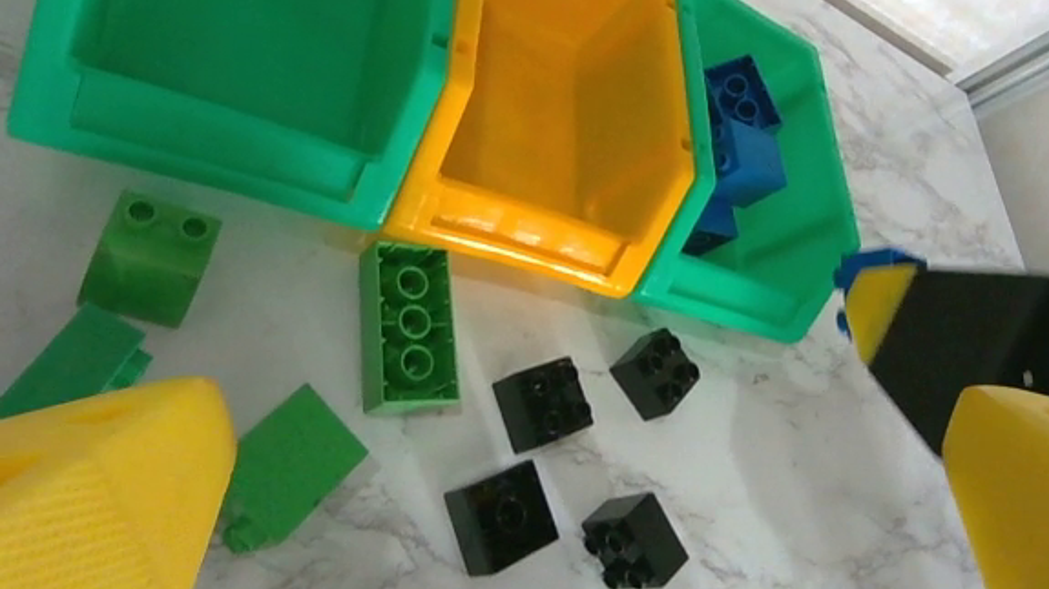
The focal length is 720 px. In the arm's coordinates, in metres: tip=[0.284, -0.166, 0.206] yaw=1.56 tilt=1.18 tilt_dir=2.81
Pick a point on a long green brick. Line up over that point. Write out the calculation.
Long green brick: at (95, 356)
Spot straight below the gripper: (253, 532)
Offset right in the image ≈ -0.054 m
Offset up in the image ≈ 0.041 m
Image right, in the arm's axes = (cos(yaw), sin(yaw)) = (cos(1.56), sin(1.56)) = (0.011, 1.000)
Image up, in the arm's axes = (-sin(yaw), cos(yaw)) = (-1.000, 0.011)
Move = offset right * image right + offset up * image up = -0.054 * (0.011, 1.000) + 0.041 * (-1.000, 0.011) = (-0.042, -0.054) m
Target = tip + move = (0.284, -0.166) + (-0.042, -0.054) = (0.242, -0.220) m
Length of the move = sqrt((-0.042)^2 + (-0.054)^2) = 0.068 m
Lined up before moving (within 0.02 m)? 0.068 >= 0.02, so no
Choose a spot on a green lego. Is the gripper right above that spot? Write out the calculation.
Green lego: at (152, 256)
Spot straight below the gripper: (253, 532)
Offset right in the image ≈ -0.050 m
Offset up in the image ≈ 0.075 m
Image right, in the arm's axes = (cos(yaw), sin(yaw)) = (cos(1.56), sin(1.56)) = (0.011, 1.000)
Image up, in the arm's axes = (-sin(yaw), cos(yaw)) = (-1.000, 0.011)
Move = offset right * image right + offset up * image up = -0.050 * (0.011, 1.000) + 0.075 * (-1.000, 0.011) = (-0.076, -0.049) m
Target = tip + move = (0.284, -0.166) + (-0.076, -0.049) = (0.208, -0.215) m
Length of the move = sqrt((-0.076)^2 + (-0.049)^2) = 0.090 m
Lined up (within 0.02 m)? 0.090 >= 0.02, so no
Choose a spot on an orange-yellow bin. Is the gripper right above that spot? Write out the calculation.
Orange-yellow bin: at (553, 165)
Spot straight below the gripper: (253, 532)
Offset right in the image ≈ 0.114 m
Offset up in the image ≈ 0.189 m
Image right, in the arm's axes = (cos(yaw), sin(yaw)) = (cos(1.56), sin(1.56)) = (0.011, 1.000)
Image up, in the arm's axes = (-sin(yaw), cos(yaw)) = (-1.000, 0.011)
Move = offset right * image right + offset up * image up = 0.114 * (0.011, 1.000) + 0.189 * (-1.000, 0.011) = (-0.188, 0.116) m
Target = tip + move = (0.284, -0.166) + (-0.188, 0.116) = (0.096, -0.050) m
Length of the move = sqrt((-0.188)^2 + 0.116^2) = 0.221 m
Lined up (within 0.02 m)? 0.221 >= 0.02, so no
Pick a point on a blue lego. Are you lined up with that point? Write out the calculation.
Blue lego: at (736, 82)
Spot straight below the gripper: (253, 532)
Offset right in the image ≈ 0.202 m
Offset up in the image ≈ 0.254 m
Image right, in the arm's axes = (cos(yaw), sin(yaw)) = (cos(1.56), sin(1.56)) = (0.011, 1.000)
Image up, in the arm's axes = (-sin(yaw), cos(yaw)) = (-1.000, 0.011)
Move = offset right * image right + offset up * image up = 0.202 * (0.011, 1.000) + 0.254 * (-1.000, 0.011) = (-0.252, 0.205) m
Target = tip + move = (0.284, -0.166) + (-0.252, 0.205) = (0.032, 0.039) m
Length of the move = sqrt((-0.252)^2 + 0.205^2) = 0.325 m
Lined up (within 0.02 m)? 0.325 >= 0.02, so no
